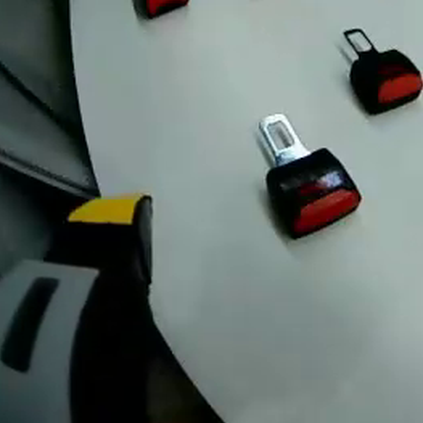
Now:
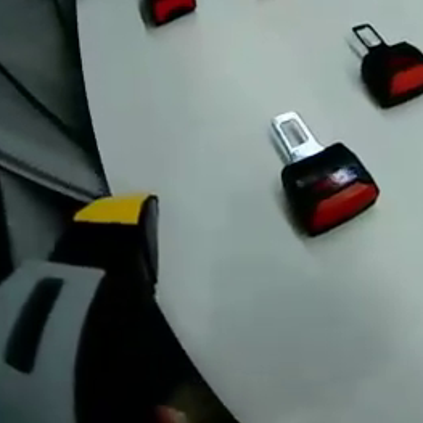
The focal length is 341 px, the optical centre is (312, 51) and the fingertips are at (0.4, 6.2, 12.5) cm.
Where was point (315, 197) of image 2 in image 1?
[299, 201]
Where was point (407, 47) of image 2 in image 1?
[397, 55]
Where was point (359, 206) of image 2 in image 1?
[341, 212]
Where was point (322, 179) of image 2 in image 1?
[306, 184]
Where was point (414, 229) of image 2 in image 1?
[397, 235]
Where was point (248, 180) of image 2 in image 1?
[234, 182]
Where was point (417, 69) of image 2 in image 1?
[405, 78]
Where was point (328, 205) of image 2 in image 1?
[312, 209]
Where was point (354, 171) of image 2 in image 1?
[338, 177]
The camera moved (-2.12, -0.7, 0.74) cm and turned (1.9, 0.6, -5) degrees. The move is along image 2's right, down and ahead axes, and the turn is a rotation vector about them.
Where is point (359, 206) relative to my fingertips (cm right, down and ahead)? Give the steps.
Match in image 1: (341, 212)
Lens distortion: too large to triangulate
Depth ≈ 19.4 cm
Right of the camera ≈ 2.9 cm
Down from the camera ≈ 9.6 cm
From the fingertips = (right, down, depth) - fingertips = (2.9, 9.6, 19.4) - (0.4, 6.2, 12.5) = (2.5, 3.4, 6.9) cm
If I closed now, would that point be between the fingertips? no
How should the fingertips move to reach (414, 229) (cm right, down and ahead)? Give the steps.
Match in image 1: (397, 235)
Lens distortion: too large to triangulate
Depth ≈ 19.5 cm
Right of the camera ≈ 6.7 cm
Down from the camera ≈ 11.7 cm
From the fingertips = (right, down, depth) - fingertips = (6.7, 11.7, 19.5) - (0.4, 6.2, 12.5) = (6.3, 5.5, 7.0) cm
If I closed now, would that point be between the fingertips? no
